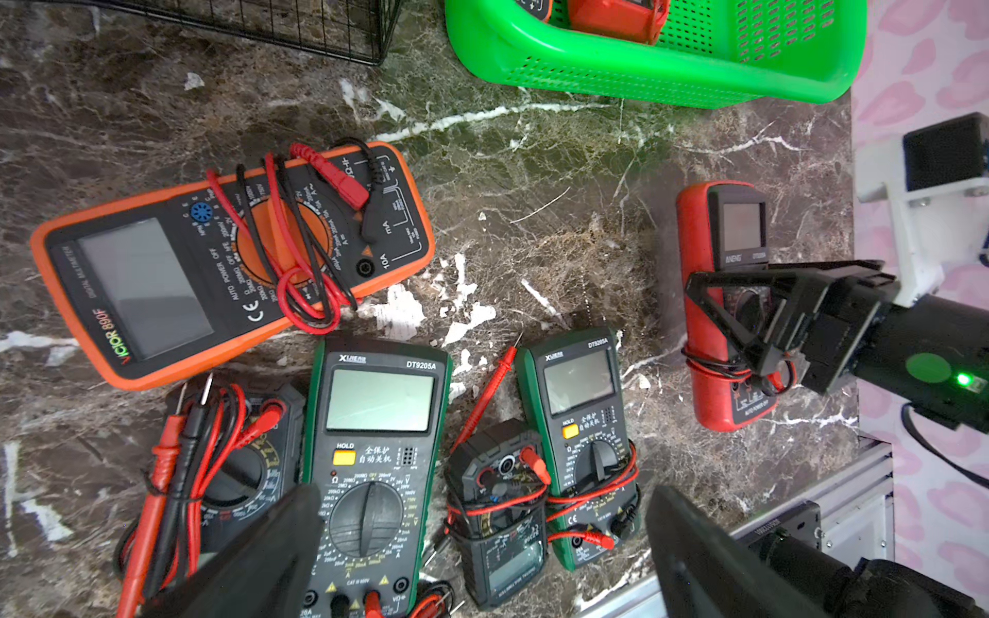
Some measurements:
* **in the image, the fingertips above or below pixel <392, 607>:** above
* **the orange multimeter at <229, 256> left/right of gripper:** left
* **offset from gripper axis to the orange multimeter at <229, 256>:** left by 0.12 m and up by 0.03 m
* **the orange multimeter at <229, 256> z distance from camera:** 0.17 m
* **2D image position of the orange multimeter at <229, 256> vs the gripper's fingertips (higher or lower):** higher
